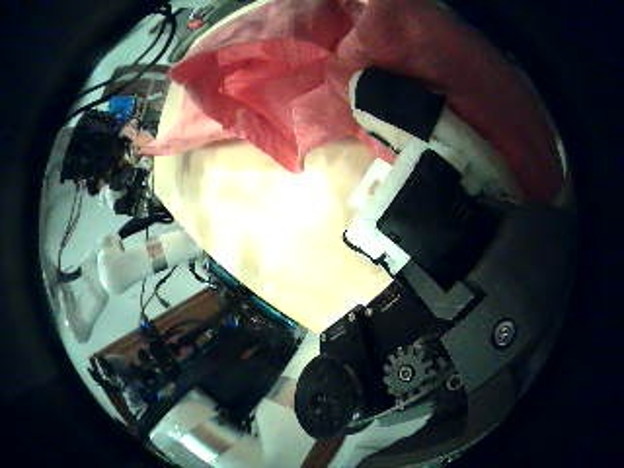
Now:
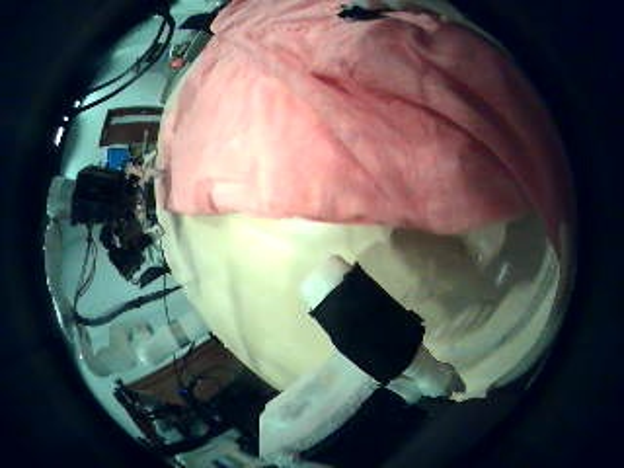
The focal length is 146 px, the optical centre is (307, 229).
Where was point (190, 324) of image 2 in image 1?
[171, 242]
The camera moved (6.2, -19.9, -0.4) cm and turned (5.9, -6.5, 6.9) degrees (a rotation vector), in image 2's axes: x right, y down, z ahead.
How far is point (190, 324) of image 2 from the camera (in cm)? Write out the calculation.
In image 1: (171, 242)
Lens distortion: too large to triangulate
Depth ≈ 33.5 cm
